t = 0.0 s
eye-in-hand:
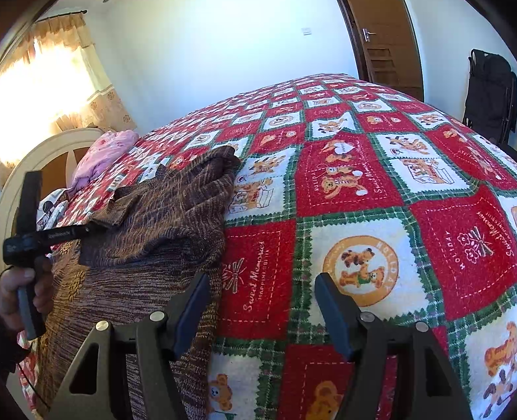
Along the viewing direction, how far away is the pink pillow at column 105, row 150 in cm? 106.5 centimetres
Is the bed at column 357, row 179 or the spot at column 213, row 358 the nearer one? the spot at column 213, row 358
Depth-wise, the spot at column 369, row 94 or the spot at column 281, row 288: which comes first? the spot at column 281, row 288
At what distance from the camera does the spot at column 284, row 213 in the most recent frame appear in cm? 17.4 centimetres
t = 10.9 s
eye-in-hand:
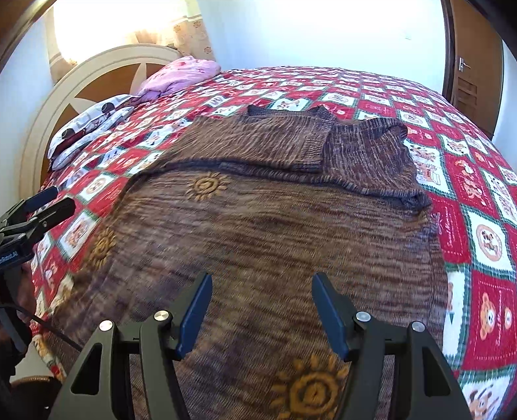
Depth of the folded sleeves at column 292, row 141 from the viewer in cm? 26.4 centimetres
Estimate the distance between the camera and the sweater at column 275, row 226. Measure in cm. 17.4 centimetres
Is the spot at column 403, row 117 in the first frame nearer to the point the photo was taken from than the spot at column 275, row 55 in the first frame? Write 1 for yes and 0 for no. 1
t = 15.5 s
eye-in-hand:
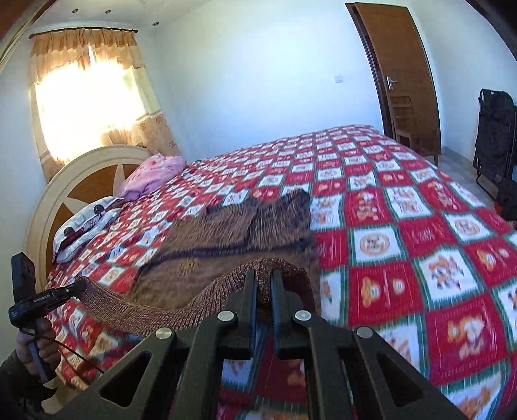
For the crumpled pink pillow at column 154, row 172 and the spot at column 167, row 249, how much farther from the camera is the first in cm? 93.4 centimetres
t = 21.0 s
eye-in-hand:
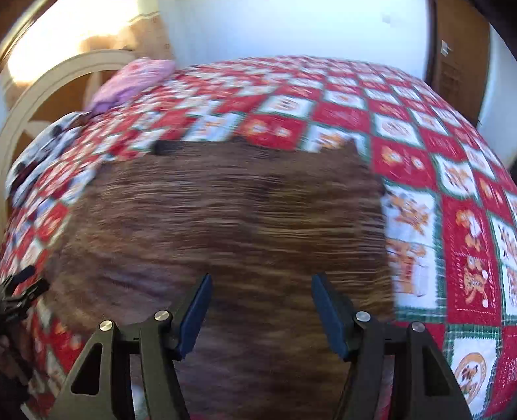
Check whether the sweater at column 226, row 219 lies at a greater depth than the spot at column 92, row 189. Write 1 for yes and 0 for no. 0
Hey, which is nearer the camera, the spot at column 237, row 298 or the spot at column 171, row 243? the spot at column 237, row 298
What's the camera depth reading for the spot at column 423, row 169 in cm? 19.0 centimetres
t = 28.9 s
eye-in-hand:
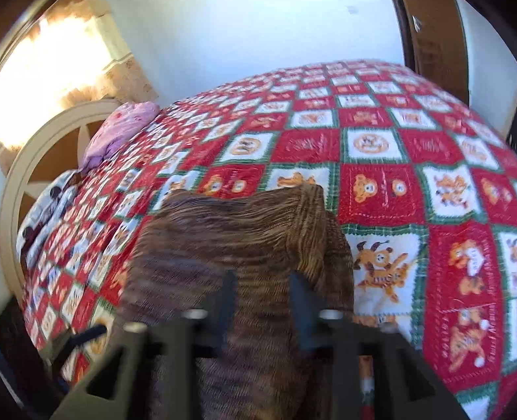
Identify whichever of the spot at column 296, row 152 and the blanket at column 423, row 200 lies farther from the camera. the spot at column 296, row 152
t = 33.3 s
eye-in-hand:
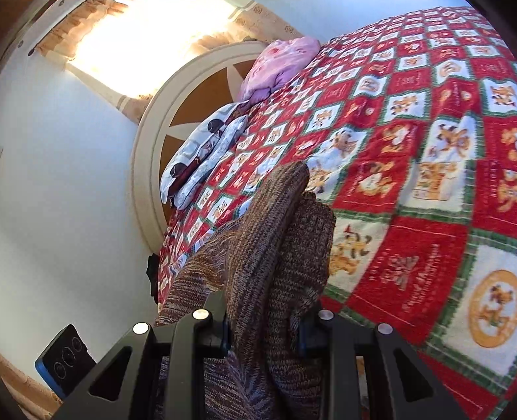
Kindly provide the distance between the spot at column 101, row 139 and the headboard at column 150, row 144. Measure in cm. 33.7 centimetres
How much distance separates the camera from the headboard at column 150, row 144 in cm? 102.0 centimetres
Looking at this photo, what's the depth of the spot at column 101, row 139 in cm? 88.8 centimetres
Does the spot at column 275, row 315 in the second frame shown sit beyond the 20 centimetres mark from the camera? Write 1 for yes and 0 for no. 0
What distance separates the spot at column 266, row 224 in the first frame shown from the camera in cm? 17.1 centimetres
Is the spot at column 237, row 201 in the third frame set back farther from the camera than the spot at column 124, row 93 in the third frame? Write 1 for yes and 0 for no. 0
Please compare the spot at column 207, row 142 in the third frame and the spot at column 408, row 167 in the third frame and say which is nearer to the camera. the spot at column 408, row 167 in the third frame
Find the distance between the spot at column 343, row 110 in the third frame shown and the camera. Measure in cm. 199.7 centimetres
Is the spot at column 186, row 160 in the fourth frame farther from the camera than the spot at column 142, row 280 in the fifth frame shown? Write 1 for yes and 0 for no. 1
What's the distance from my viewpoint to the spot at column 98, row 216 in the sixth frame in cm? 87.9 centimetres
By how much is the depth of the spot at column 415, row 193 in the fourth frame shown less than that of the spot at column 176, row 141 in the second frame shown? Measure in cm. 17.2 centimetres
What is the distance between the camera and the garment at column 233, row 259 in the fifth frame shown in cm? 15.6 centimetres
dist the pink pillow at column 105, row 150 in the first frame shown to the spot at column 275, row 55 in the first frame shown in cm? 179.9 centimetres
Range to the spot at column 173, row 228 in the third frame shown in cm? 57.0 centimetres
